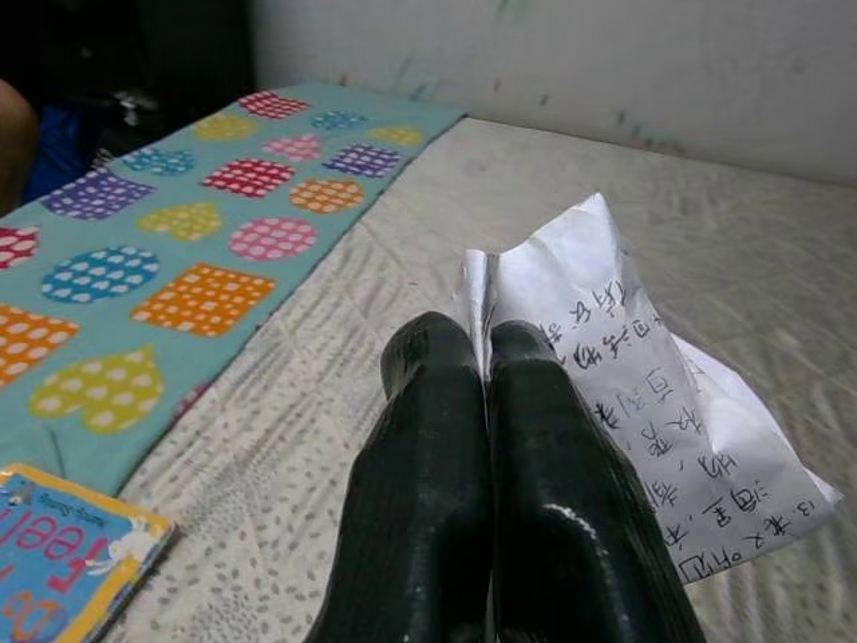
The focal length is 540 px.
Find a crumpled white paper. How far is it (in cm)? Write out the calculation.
Position in the image: (631, 390)
Edge pixels: (512, 249), (757, 554)
Apparent size = sqrt((757 - 512)^2 + (554 - 249)^2) = 391 px
True size ≈ 7.5 cm
Depth = focal length * true size / apparent size = 540 * 7.5 / 391 = 10.4 cm
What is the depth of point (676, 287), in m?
0.78
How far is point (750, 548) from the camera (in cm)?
10.2
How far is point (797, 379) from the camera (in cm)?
63.8
